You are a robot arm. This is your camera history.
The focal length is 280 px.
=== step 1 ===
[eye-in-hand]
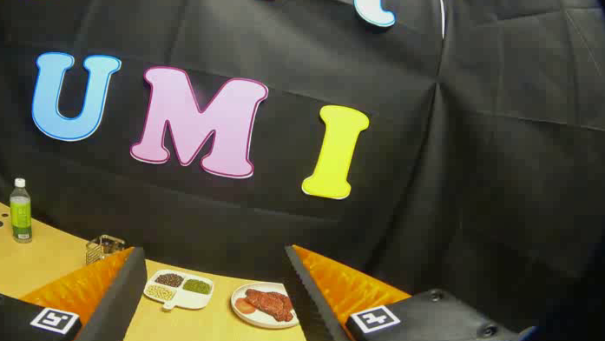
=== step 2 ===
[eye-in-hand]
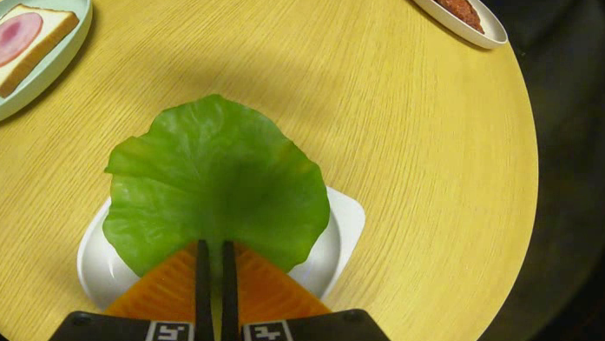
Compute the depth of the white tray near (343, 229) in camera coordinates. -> Around 170 millimetres.
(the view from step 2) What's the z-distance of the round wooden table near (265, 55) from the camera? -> Looks like 219 millimetres.
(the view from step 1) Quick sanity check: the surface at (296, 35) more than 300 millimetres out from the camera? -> yes
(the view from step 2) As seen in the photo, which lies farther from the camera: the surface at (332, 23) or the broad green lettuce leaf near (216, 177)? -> the surface at (332, 23)
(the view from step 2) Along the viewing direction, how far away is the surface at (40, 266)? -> About 114 millimetres.
